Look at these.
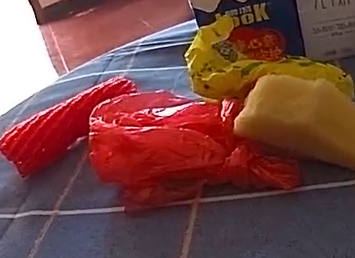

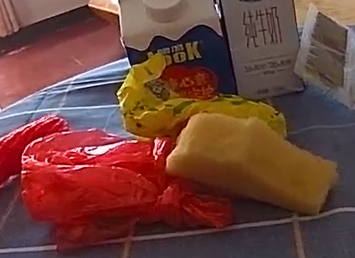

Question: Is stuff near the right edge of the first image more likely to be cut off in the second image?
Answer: no

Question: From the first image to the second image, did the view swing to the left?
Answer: no

